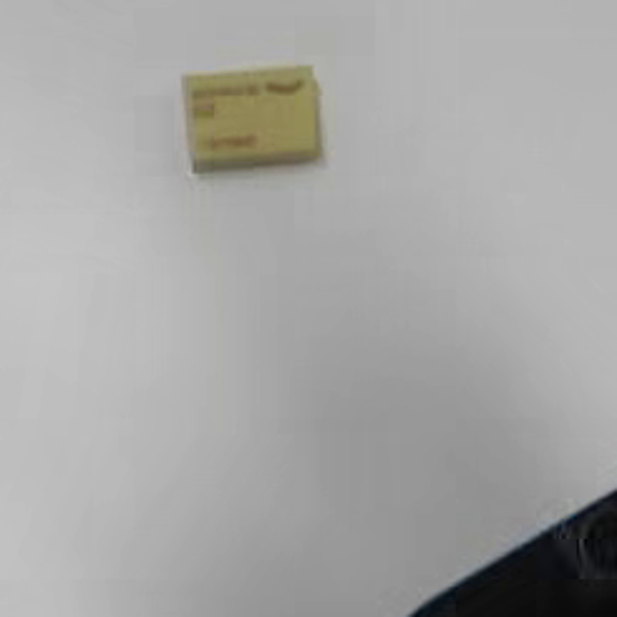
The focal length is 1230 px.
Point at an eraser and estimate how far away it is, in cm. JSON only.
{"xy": [250, 119], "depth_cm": 30.0}
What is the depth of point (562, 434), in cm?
31.4
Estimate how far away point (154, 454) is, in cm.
31.1
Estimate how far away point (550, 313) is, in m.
0.313
